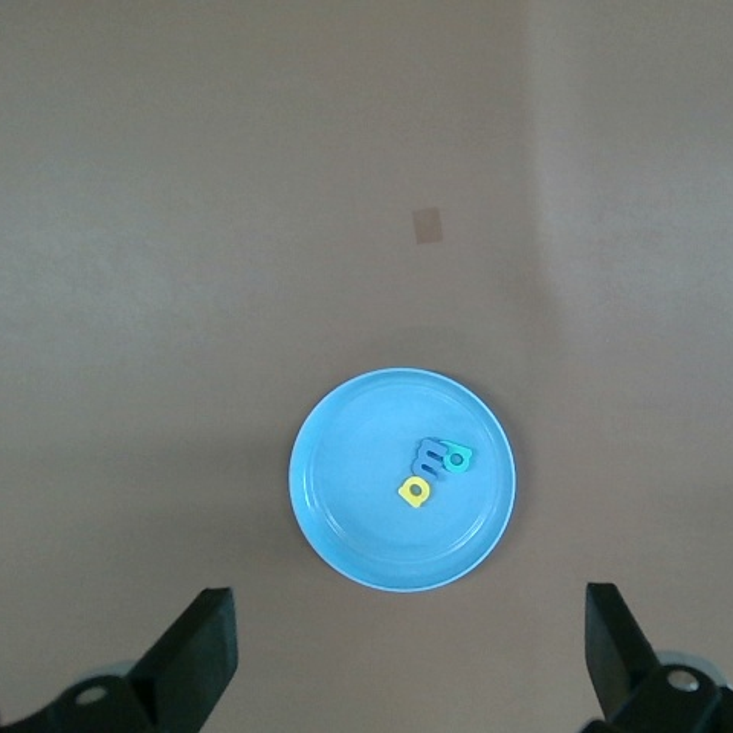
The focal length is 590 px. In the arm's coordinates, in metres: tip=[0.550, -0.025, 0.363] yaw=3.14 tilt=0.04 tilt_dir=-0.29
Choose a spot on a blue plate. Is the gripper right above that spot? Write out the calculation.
Blue plate: at (359, 442)
Where the gripper would land: (457, 412)
Error right in the picture ≈ -0.088 m
Error up in the picture ≈ -0.025 m
Picture right, in the arm's axes = (cos(yaw), sin(yaw)) = (cos(3.14), sin(3.14)) = (-1.000, 0.002)
Picture up, in the arm's axes = (-sin(yaw), cos(yaw)) = (-0.002, -1.000)
Move = error right × picture right + error up × picture up = -0.088 × (-1.000, 0.002) + (-0.025) × (-0.002, -1.000) = (0.088, 0.025) m
Goal = tip + move = (0.550, -0.025) + (0.088, 0.025) = (0.638, 0.000) m
Distance to move = √(0.088² + 0.025²) = 0.091 m
Lined up (within 0.02 m)? 0.091 ≥ 0.02, so no
